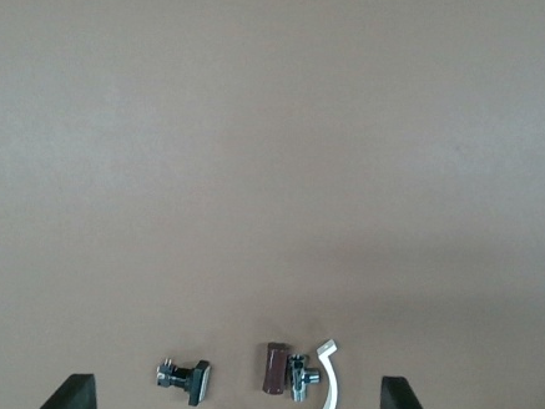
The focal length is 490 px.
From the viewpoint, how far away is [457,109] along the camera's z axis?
64.3cm

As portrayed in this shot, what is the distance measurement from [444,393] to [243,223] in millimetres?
362

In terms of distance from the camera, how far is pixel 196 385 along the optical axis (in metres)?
0.600

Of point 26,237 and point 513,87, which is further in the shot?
point 513,87

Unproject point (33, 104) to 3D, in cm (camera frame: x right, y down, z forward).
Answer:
(-29.9, -12.5, 60.2)

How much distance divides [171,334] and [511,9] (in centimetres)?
62.0

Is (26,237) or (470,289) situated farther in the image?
(470,289)

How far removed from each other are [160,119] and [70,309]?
0.889 feet

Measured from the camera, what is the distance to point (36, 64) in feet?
1.971

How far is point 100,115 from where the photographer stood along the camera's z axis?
0.608m

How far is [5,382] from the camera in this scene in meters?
0.611

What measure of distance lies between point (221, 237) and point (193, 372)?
0.174 meters

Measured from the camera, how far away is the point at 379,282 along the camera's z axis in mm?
643

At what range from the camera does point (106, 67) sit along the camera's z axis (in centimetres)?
60.7

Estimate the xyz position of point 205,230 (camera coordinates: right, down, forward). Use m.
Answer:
(-0.087, 0.033, 0.624)

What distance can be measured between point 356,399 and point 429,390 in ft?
0.338

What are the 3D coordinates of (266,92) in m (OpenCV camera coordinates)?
(-0.008, -0.142, 0.623)

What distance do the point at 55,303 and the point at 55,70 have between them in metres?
0.295

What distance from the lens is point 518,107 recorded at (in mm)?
649

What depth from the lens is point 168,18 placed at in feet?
2.005
